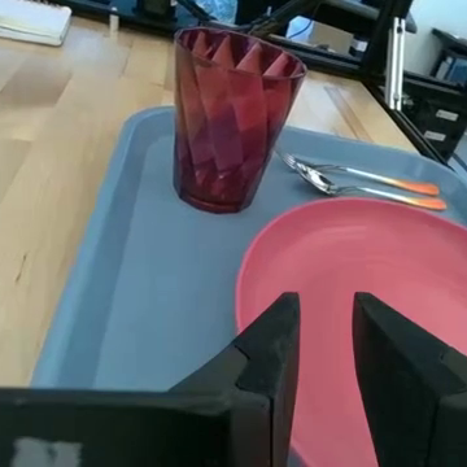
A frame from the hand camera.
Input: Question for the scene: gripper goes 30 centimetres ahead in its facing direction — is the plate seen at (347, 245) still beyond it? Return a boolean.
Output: False
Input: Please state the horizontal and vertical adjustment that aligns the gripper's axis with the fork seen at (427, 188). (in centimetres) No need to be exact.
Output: 14 centimetres to the right / 5 centimetres down
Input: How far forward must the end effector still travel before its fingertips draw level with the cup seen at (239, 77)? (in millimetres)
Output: Approx. 182 millimetres
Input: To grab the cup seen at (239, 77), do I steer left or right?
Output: Left
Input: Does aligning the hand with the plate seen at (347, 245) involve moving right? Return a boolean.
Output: True
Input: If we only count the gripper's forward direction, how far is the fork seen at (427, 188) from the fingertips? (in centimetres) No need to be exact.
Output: Approx. 35 centimetres
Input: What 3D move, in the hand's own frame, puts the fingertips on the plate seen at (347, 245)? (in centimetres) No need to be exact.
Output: 4 centimetres to the right / 6 centimetres down / 21 centimetres forward
